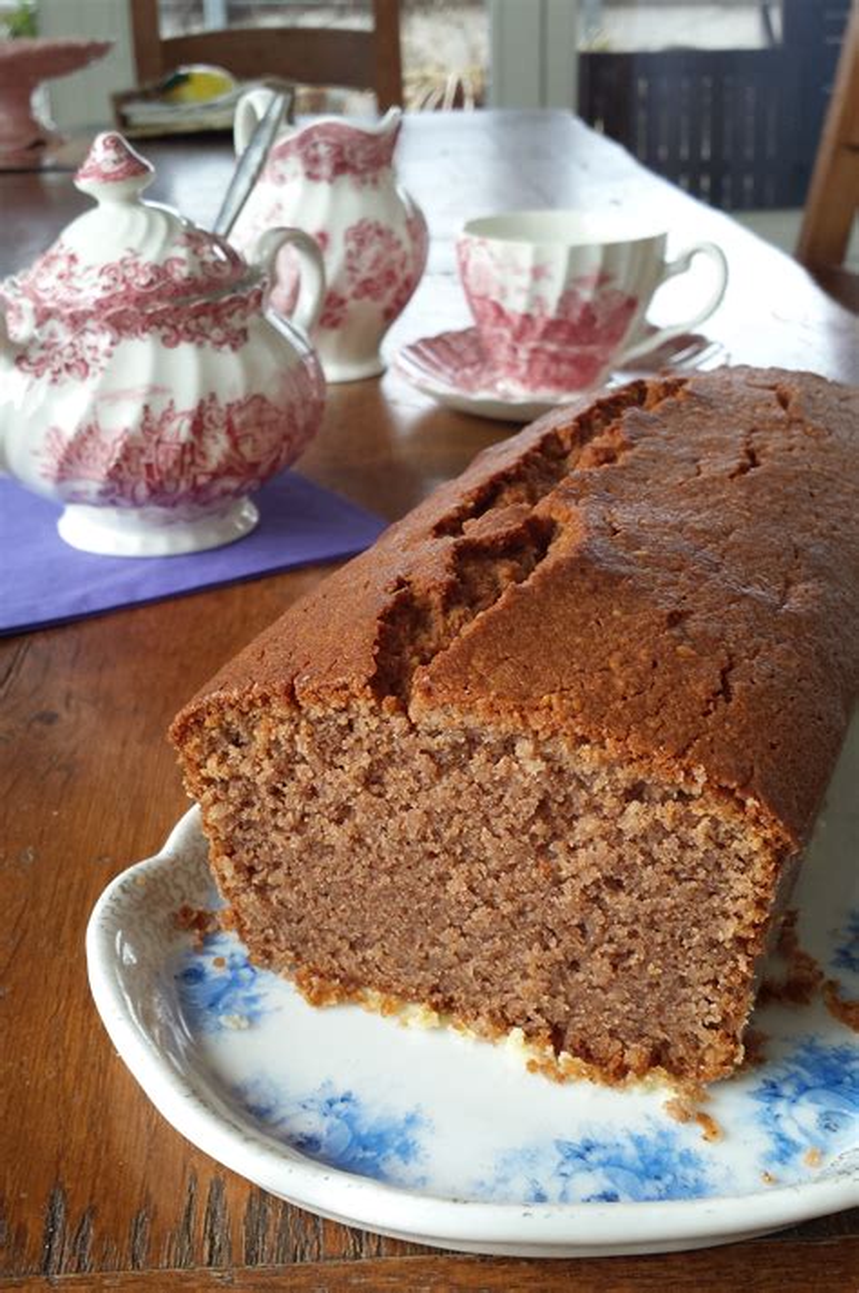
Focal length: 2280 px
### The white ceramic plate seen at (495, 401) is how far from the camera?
around 35.8 in

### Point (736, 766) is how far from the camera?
around 23.6 in

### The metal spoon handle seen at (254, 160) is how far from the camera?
around 35.9 in

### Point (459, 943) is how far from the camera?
around 25.3 in

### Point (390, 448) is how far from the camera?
around 35.7 in

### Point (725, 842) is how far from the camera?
around 23.7 in

